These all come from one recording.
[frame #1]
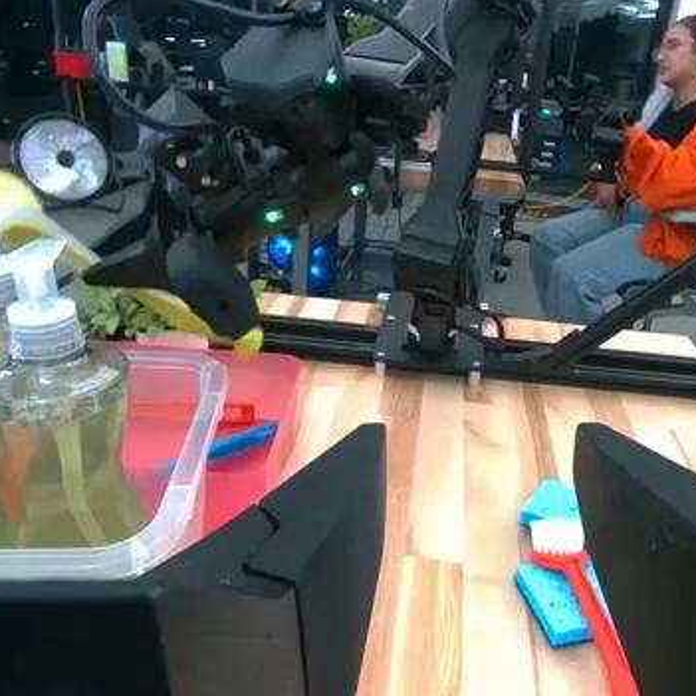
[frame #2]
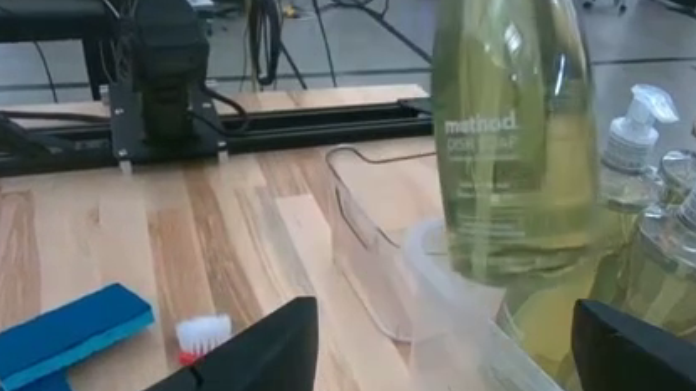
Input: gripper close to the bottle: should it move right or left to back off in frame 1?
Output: right
